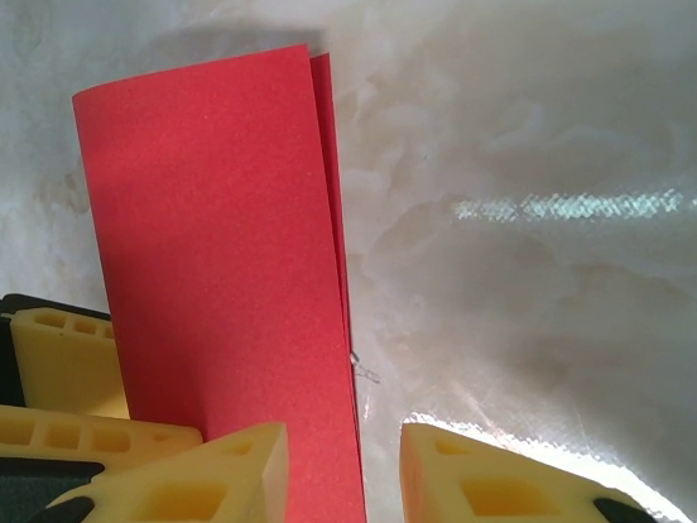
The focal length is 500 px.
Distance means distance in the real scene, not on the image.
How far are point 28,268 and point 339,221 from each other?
237 millimetres

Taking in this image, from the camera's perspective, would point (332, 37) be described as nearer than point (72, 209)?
Yes

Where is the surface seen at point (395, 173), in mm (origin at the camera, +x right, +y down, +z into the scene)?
(11, -21, 118)

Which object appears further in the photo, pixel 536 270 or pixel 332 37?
pixel 332 37

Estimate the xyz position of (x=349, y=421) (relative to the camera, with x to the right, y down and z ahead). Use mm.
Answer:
(0, 44, 136)

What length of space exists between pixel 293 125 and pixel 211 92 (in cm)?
2.4

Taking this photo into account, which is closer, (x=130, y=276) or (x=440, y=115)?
(x=440, y=115)

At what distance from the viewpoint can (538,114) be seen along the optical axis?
0.315ft

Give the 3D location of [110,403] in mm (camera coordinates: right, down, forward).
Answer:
(-83, 50, 171)

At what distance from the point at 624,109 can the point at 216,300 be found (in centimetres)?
10.6

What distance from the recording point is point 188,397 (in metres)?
0.146

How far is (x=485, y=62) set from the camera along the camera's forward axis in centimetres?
10.1

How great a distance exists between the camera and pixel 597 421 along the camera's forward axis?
97 millimetres

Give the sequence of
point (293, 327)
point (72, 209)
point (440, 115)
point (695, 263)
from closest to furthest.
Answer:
point (695, 263), point (440, 115), point (293, 327), point (72, 209)

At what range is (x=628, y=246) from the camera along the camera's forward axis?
0.090 m

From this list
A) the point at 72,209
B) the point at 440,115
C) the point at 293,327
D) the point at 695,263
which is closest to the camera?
the point at 695,263

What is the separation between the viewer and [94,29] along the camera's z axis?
19.7 cm

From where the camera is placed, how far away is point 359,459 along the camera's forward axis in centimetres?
13.8

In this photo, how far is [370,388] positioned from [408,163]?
5.9cm

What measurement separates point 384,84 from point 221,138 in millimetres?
45

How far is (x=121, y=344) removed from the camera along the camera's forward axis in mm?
150

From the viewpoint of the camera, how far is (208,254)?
13.6cm

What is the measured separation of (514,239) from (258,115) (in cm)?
7.1
